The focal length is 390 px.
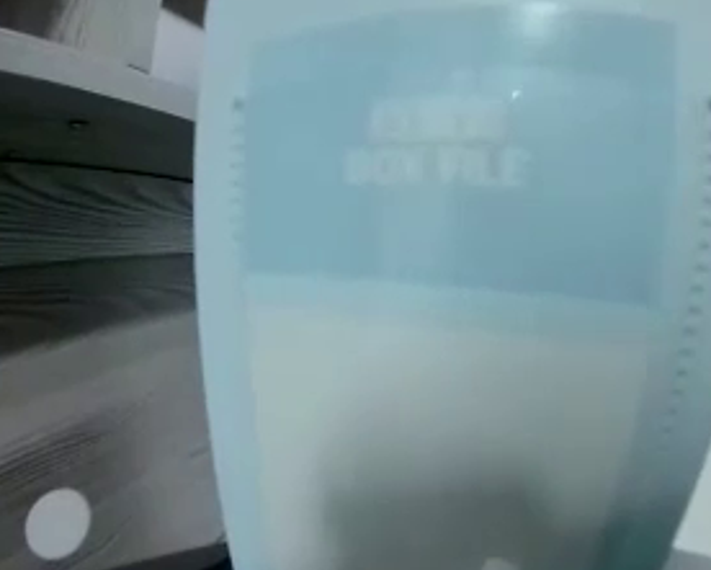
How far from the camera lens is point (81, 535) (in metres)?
0.21

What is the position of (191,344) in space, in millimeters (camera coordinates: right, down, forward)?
(-138, 47, 316)

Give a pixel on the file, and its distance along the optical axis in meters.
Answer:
(462, 336), 0.046 meters

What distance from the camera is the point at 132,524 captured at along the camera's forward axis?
24.9 centimetres

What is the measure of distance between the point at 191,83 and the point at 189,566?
0.33m

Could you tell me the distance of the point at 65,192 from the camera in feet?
0.65

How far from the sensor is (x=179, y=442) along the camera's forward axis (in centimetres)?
30.0

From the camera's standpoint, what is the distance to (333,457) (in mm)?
51

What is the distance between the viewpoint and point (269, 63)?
0.161 feet

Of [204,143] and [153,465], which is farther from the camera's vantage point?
[153,465]

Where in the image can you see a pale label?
[452,145]

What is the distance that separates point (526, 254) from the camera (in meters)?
0.04

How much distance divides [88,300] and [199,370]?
0.12m

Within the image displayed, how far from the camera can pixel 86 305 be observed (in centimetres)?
23.0

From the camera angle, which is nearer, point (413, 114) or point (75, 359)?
point (413, 114)

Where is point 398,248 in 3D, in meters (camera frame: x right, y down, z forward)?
(0.005, -0.004, 0.047)

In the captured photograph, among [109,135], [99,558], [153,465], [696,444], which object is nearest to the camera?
[696,444]
